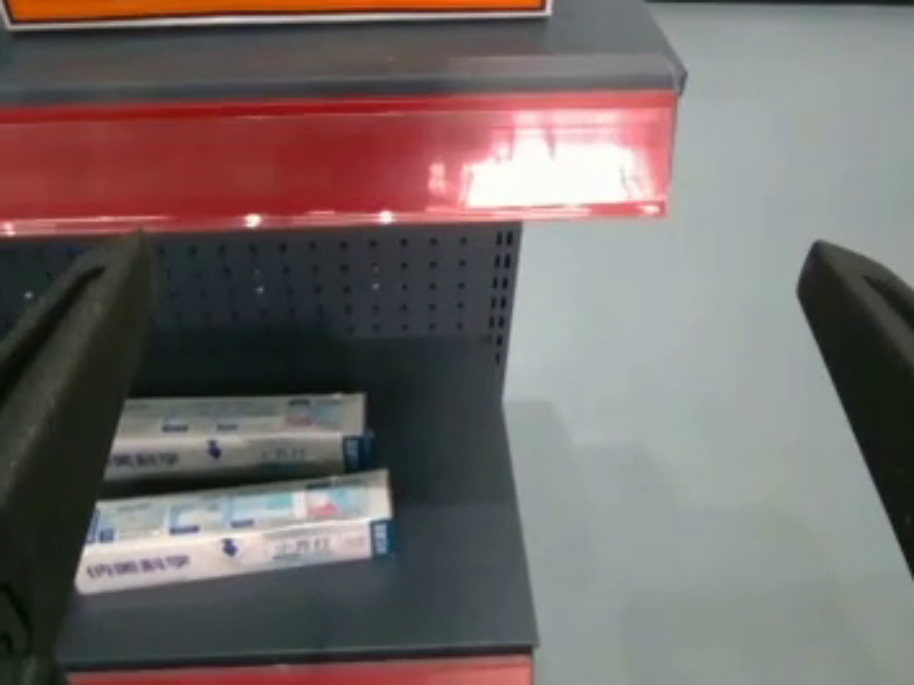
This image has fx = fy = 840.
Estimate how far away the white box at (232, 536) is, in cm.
62.5
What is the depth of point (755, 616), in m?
1.181
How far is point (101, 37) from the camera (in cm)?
29.5
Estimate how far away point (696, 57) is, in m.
2.256
